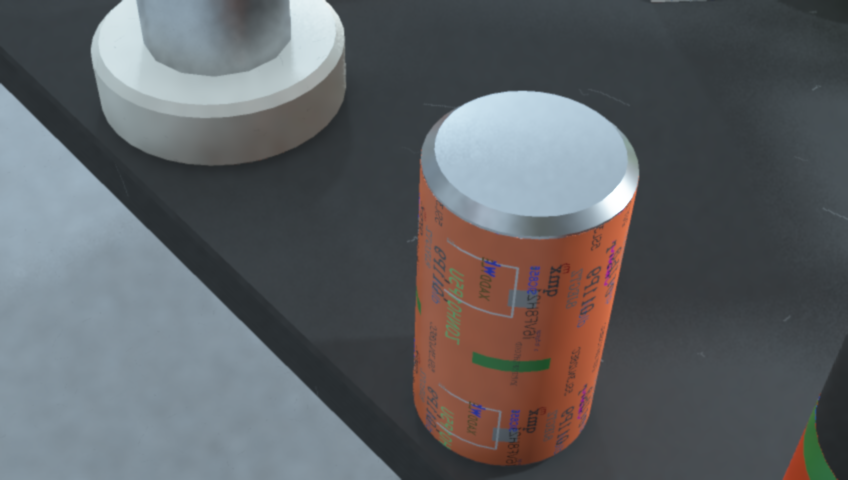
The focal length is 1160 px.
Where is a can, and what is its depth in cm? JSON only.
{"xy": [517, 272], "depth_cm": 33.7}
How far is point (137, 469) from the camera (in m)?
1.194
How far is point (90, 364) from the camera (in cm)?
129.0
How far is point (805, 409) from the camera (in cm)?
43.4
